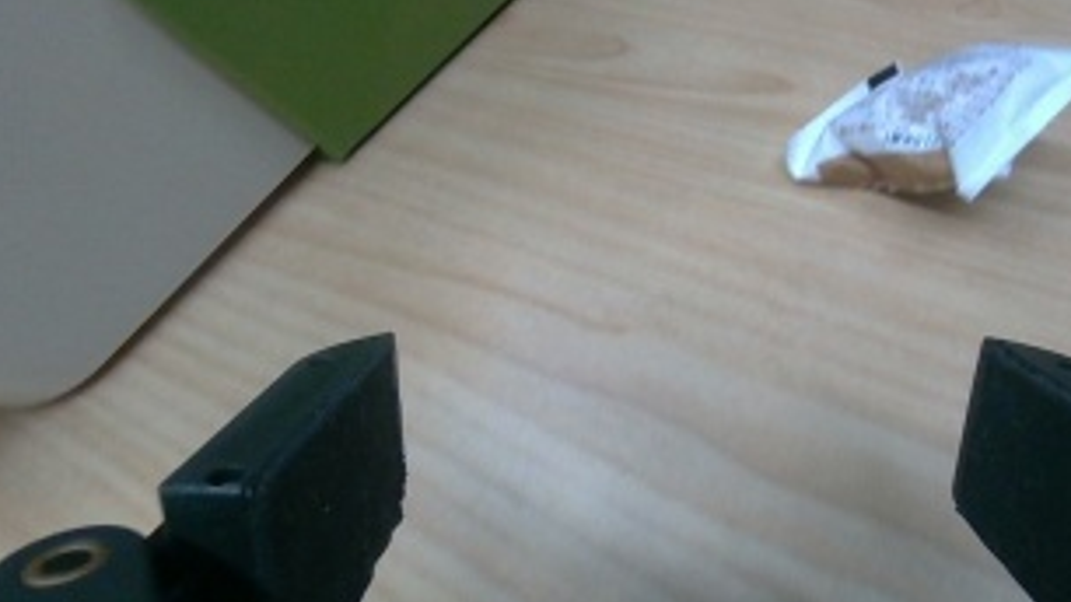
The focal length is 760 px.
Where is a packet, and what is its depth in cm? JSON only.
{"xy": [929, 131], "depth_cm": 16.4}
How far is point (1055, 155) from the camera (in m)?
0.185
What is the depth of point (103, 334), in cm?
16.1
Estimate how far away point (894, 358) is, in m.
0.153
